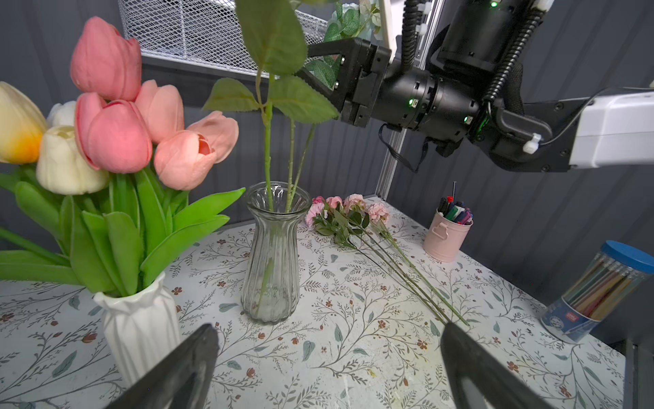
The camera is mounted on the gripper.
In a sideways sweep starting at the far left edge of the camera view, does the gripper line up with the pink tulips at (113, 137) before or after its current spot? Answer in JSON. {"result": "before"}
Using the usual image convention with the origin at the top-left corner, which has a greater row index: the white ribbed vase at (141, 329) or the pink tulips at (113, 137)? Answer in JSON. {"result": "the white ribbed vase"}
Suppose one were moved onto the camera's line of sight to the other, both keeping their distances. Which of the white ribbed vase at (141, 329) or the pink tulips at (113, 137) would be blocked? Answer in JSON. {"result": "the white ribbed vase"}
Suppose you skip the white ribbed vase at (141, 329) except when it is farther from the camera than the pink tulips at (113, 137). Do you skip the white ribbed vase at (141, 329)? Answer in JSON. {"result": "no"}
Suppose the gripper grabbed at its current spot and missed the white ribbed vase at (141, 329); from the camera's view, was the white ribbed vase at (141, 329) to the right or left of the miss? Answer in JSON. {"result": "left"}
Starting from the middle of the photo, should the arm slide left or right to avoid the white ribbed vase at (141, 329)? Answer in JSON. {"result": "right"}
